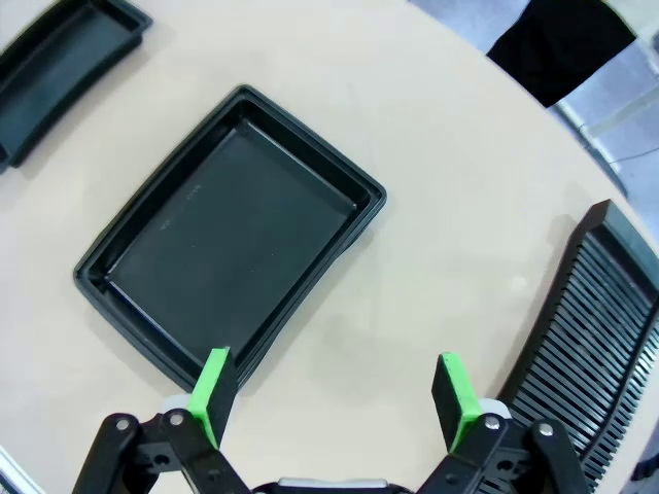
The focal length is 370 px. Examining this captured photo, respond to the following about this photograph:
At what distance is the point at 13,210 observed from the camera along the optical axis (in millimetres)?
235

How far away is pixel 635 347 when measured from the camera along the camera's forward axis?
0.922 ft

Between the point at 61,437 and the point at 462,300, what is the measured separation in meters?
0.350

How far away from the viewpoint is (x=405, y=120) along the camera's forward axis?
11.76 inches

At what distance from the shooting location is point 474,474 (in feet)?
0.236

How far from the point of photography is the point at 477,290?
285 millimetres

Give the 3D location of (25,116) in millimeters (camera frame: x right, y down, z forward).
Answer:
(-288, -132, 244)

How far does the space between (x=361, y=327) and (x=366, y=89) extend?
201mm

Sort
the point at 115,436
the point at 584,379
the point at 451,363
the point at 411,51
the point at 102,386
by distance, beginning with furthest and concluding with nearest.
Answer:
the point at 411,51
the point at 584,379
the point at 102,386
the point at 451,363
the point at 115,436

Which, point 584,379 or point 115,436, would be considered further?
point 584,379

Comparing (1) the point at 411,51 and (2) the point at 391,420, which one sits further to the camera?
(1) the point at 411,51

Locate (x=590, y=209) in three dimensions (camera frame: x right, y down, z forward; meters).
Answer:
(0.257, -0.047, 0.297)

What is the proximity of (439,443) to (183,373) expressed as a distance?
0.202 metres

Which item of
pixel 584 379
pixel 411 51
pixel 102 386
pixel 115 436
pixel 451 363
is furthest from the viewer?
pixel 411 51

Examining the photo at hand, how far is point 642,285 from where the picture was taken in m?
0.284

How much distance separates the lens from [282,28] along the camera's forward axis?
296mm

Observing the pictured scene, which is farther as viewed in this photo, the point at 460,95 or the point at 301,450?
the point at 460,95

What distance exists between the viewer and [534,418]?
253mm

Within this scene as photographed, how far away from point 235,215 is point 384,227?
11.3 cm

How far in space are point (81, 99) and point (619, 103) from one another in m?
2.298

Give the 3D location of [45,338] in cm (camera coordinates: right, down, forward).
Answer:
(-22.6, 6.5, 22.7)

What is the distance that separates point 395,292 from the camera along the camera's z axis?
0.900 ft

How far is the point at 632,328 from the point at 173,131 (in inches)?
18.63
